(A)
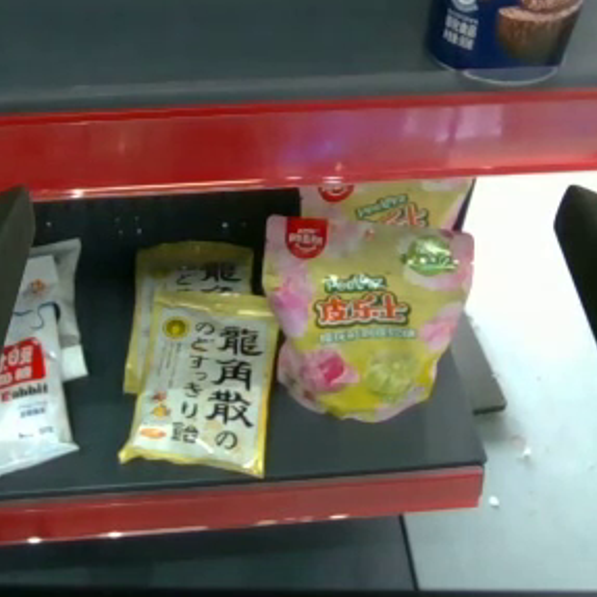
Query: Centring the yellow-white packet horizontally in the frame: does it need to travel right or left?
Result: right
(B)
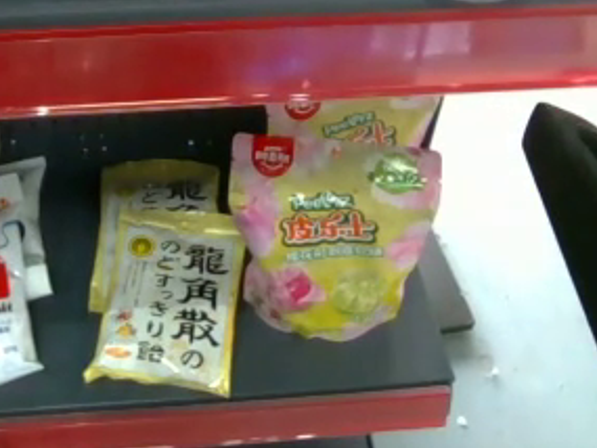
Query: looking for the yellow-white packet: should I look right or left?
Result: left
